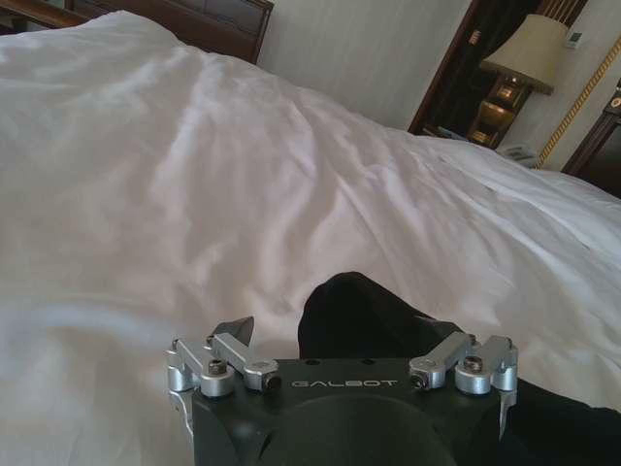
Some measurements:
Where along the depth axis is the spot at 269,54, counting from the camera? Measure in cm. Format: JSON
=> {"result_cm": 298.8}
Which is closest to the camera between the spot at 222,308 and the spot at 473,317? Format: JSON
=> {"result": "spot at 222,308"}
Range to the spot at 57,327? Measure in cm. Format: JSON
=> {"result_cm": 17.1}
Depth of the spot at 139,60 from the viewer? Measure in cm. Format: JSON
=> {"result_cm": 68.7}
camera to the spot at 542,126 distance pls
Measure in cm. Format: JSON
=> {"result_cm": 219.5}
